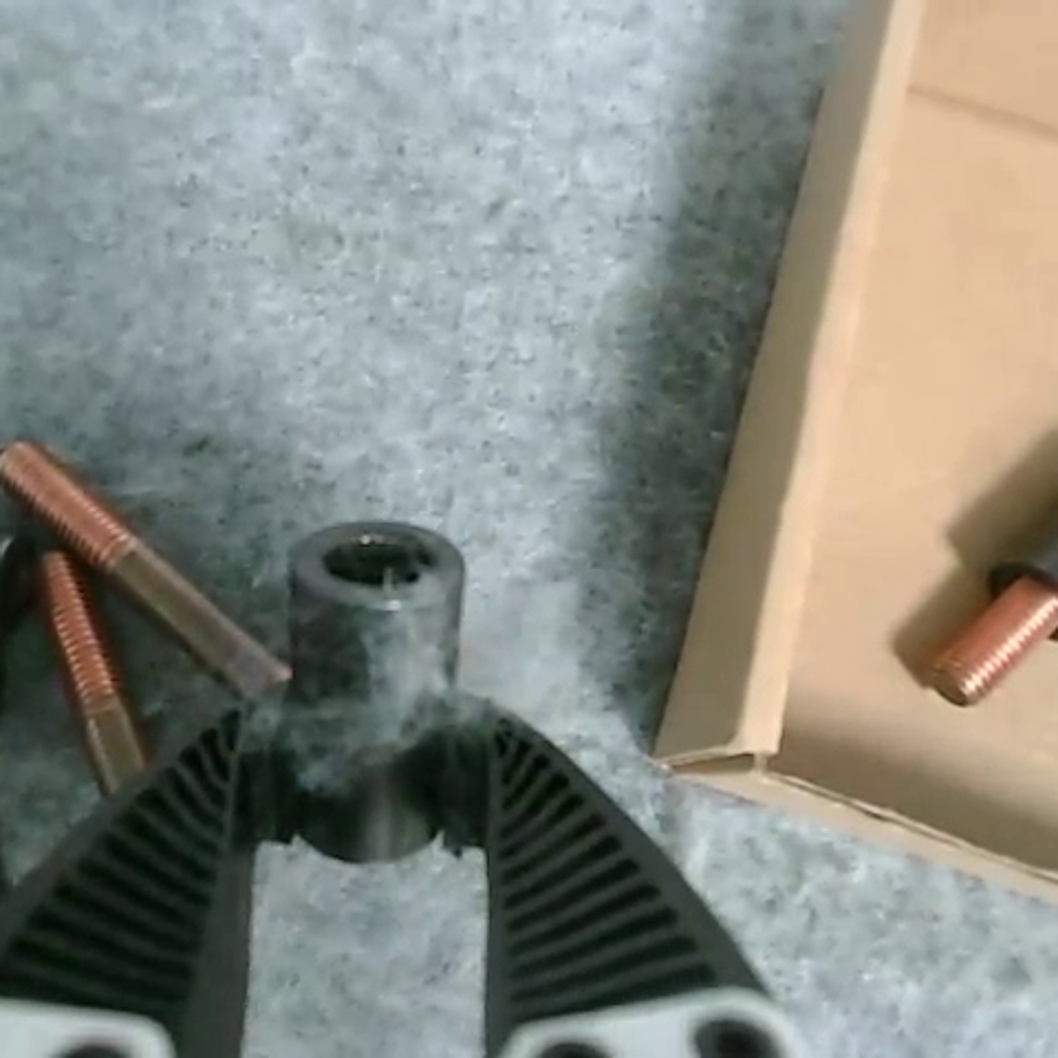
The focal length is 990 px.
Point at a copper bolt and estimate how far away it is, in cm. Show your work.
Position in the image: (1030, 607)
Edge pixels: (944, 697), (1055, 586)
Apparent span = sqrt((1055 - 944)^2 + (697 - 586)^2) = 157 px
Actual span ≈ 2.6 cm
Distance from the camera = focal length * actual span / apparent span = 990 * 2.6 / 157 = 16.4 cm
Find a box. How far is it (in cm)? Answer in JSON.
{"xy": [926, 406], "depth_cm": 18.6}
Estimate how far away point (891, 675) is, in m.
0.17
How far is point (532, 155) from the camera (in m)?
0.20
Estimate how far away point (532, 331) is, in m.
0.19
